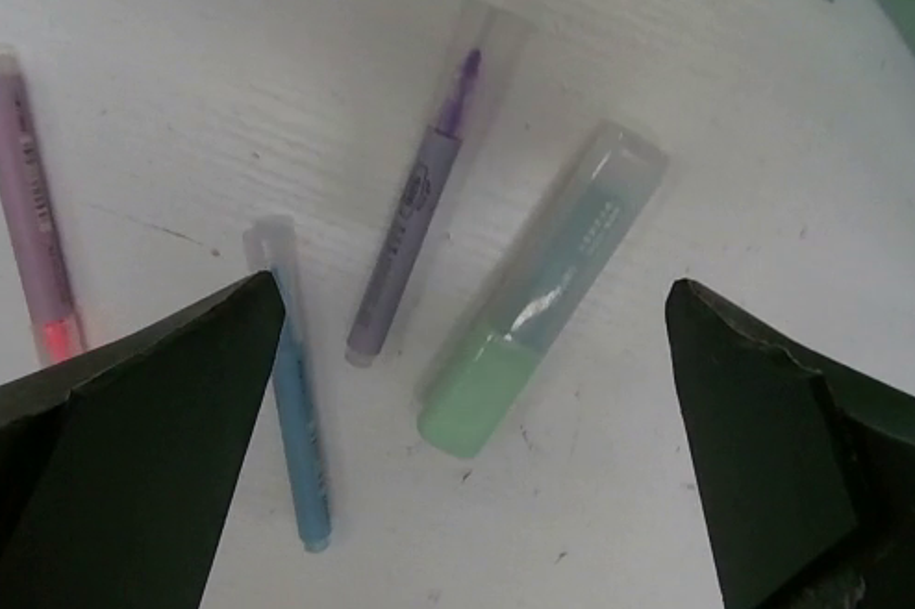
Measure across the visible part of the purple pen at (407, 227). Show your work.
Actual size ≈ 10.9 cm
Edge pixels: (355, 363), (477, 51)
Size in the image = √((477 - 355)² + (363 - 51)²) = 335 px
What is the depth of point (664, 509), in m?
0.266
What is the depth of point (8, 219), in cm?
21.2
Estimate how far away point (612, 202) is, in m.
0.225
